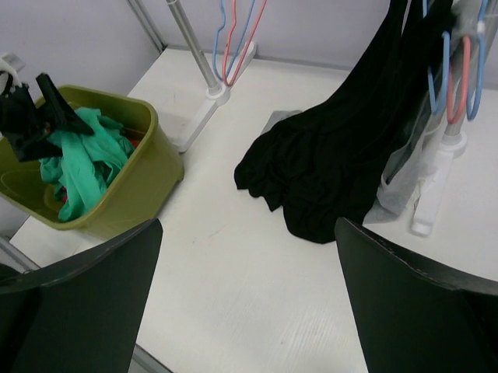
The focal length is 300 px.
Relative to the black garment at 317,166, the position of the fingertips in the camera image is lower.
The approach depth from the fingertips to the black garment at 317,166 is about 311 millimetres.
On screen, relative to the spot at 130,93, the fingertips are lower.
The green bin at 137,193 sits 448 millimetres from the gripper's fingertips.
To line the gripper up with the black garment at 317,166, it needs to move 126 millimetres to the right.
